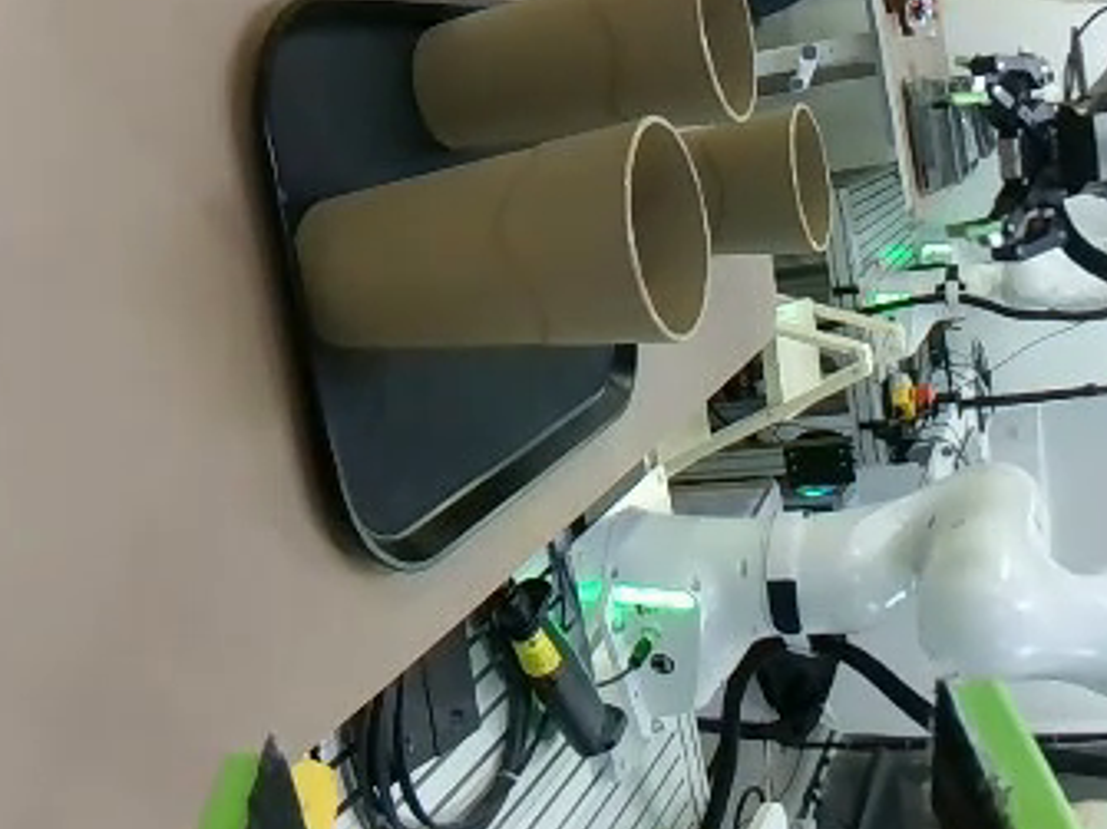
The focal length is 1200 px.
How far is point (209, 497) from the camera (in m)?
0.41
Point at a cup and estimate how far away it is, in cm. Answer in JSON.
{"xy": [642, 41], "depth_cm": 51.7}
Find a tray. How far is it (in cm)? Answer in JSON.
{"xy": [431, 437], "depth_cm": 57.1}
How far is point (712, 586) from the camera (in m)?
0.97
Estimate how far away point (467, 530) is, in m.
0.57
